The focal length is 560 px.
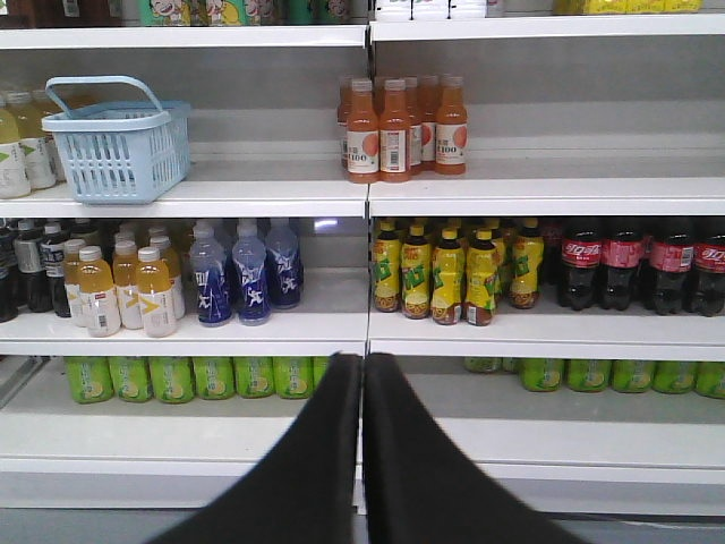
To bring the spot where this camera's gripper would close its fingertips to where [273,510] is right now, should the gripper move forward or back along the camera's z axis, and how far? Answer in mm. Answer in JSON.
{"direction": "back", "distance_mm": 57}

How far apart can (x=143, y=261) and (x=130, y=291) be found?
0.291 feet

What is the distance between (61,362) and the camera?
5.019 feet

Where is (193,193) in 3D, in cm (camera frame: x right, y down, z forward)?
(-32.0, -12.0, 108.0)

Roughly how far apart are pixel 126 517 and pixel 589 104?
138.1 centimetres

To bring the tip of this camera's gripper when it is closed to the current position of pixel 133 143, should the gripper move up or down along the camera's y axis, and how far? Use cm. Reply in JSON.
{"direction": "up", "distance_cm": 22.1}

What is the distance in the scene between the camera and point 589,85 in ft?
4.118

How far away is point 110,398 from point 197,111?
72.8cm

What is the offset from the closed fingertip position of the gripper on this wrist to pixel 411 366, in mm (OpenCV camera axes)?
(137, 263, 1356)

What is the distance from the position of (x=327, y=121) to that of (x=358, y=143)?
0.252 meters

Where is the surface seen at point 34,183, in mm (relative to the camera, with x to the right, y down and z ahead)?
(-631, -142, 1099)

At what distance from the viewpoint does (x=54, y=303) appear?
1234mm

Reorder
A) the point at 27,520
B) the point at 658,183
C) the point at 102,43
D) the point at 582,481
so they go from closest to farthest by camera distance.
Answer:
the point at 102,43, the point at 658,183, the point at 582,481, the point at 27,520

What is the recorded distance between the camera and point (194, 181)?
116.0 cm

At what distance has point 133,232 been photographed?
1.189 meters

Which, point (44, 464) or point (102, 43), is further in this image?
point (44, 464)

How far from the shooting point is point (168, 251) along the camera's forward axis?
1156mm

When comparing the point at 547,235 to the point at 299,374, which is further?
the point at 299,374

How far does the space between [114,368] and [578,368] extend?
1.100 m

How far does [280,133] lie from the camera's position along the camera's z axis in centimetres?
132.8

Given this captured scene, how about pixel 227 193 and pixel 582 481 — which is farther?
pixel 582 481

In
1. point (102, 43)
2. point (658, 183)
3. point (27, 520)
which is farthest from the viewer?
point (27, 520)

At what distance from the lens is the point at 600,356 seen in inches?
43.58

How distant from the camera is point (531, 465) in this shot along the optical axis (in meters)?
1.151

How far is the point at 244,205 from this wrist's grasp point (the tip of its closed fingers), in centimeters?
94.3

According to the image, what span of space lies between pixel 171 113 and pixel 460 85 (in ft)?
1.850

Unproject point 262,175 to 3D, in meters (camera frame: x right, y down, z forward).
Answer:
(-0.209, -0.173, 1.200)
